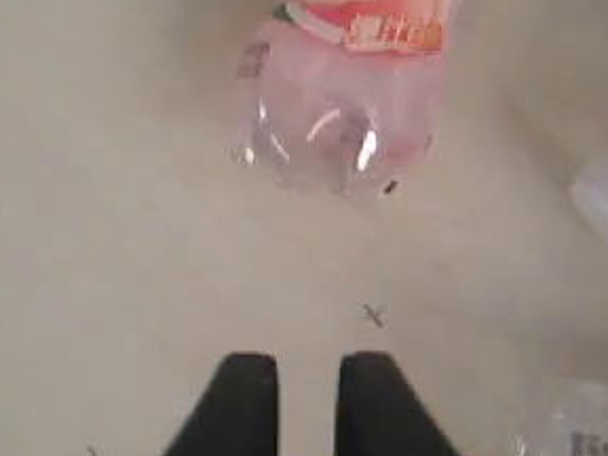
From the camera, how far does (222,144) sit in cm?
37.5

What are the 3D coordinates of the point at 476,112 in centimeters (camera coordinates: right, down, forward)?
(6.0, -4.0, 36.3)

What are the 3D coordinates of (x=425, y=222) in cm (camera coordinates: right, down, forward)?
(4.2, -0.2, 35.8)

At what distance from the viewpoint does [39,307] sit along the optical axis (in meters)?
0.373

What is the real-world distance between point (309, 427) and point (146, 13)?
16.5cm

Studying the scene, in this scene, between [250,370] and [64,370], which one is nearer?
[250,370]

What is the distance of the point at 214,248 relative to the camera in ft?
1.205

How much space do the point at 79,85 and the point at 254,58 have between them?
9.8 cm

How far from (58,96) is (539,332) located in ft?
0.636

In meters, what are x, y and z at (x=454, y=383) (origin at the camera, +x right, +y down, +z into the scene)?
(0.049, 0.050, 0.346)

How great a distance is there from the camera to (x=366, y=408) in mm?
104

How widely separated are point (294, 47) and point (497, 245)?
0.327 ft

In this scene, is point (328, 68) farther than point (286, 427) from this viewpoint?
No

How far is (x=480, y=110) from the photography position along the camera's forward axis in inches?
14.31

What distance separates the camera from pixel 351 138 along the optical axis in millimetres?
314

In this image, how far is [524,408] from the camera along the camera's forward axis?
34.1 centimetres

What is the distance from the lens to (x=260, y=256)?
0.364 m

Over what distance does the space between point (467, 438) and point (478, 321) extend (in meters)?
0.037

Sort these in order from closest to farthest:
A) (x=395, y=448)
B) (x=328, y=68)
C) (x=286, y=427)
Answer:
(x=395, y=448), (x=328, y=68), (x=286, y=427)

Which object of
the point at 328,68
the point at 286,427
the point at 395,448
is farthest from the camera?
the point at 286,427

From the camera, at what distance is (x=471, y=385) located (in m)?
0.345

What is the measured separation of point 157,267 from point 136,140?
48mm
